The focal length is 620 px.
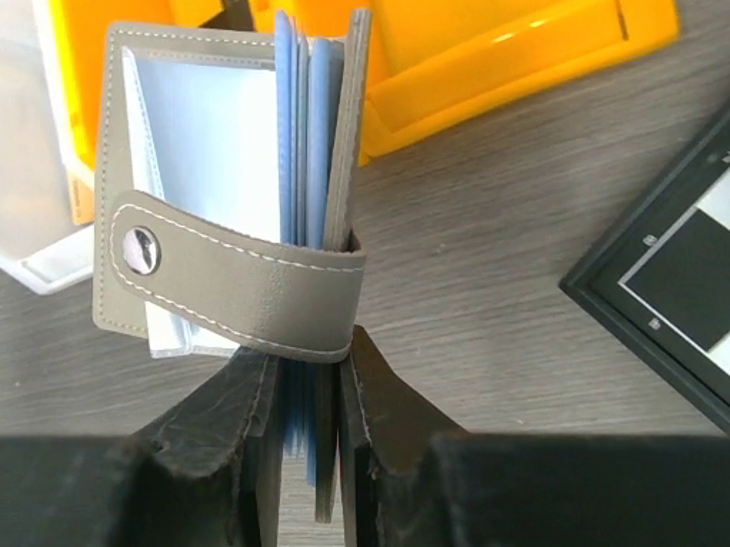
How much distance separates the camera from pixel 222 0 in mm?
326

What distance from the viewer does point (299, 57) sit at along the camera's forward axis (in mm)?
110

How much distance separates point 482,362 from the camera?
272 mm

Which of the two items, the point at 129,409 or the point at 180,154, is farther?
the point at 129,409

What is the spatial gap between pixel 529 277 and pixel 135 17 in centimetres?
24.0

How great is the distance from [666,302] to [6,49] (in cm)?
39.9

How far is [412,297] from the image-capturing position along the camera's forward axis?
28.7cm

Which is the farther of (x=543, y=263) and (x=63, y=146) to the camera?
(x=63, y=146)

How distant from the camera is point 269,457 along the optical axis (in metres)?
0.092

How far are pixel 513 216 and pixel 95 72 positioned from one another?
20.5 centimetres

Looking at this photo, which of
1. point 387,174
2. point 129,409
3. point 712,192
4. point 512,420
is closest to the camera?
point 712,192

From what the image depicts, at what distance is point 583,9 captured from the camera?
20.6 centimetres

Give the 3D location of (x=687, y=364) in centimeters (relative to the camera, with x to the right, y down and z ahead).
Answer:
(11.0, 3.1, 21.7)

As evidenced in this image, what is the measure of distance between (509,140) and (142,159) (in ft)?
0.567

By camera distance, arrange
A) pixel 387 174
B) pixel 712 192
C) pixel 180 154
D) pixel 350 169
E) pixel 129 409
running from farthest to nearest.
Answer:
pixel 129 409 > pixel 387 174 > pixel 712 192 > pixel 180 154 > pixel 350 169

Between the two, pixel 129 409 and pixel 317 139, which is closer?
pixel 317 139

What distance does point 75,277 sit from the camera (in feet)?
1.157

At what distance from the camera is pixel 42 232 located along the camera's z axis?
1.233ft

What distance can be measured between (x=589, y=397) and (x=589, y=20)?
14.1cm

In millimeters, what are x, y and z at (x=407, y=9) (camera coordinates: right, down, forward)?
(19, -120, 281)

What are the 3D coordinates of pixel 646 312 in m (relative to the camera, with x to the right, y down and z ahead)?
(0.098, 0.013, 0.223)

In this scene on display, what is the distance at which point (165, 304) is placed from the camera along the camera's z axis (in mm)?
115

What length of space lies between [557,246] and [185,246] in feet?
0.601
